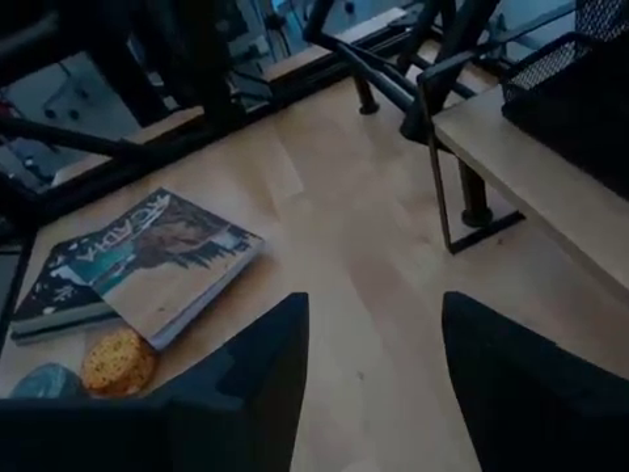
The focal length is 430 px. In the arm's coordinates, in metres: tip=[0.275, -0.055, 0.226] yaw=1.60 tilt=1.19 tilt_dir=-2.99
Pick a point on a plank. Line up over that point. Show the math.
Plank: pixel (566, 197)
Where the gripper would land: below the image
Gap right in the image: about 0.092 m
Gap up in the image: about 0.108 m
Image right, in the arm's axes = (cos(yaw), sin(yaw)) = (cos(1.60), sin(1.60)) = (-0.029, 1.000)
Image up, in the arm's axes = (-sin(yaw), cos(yaw)) = (-1.000, -0.029)
Move = gap right * image right + gap up * image up = 0.092 * (-0.029, 1.000) + 0.108 * (-1.000, -0.029) = (-0.111, 0.089) m
Goal = tip + move = (0.275, -0.055) + (-0.111, 0.089) = (0.164, 0.034) m
Distance to move = sqrt((-0.111)^2 + 0.089^2) = 0.142 m
Lined up to begin with (within 0.02 m)? 0.142 >= 0.02, so no
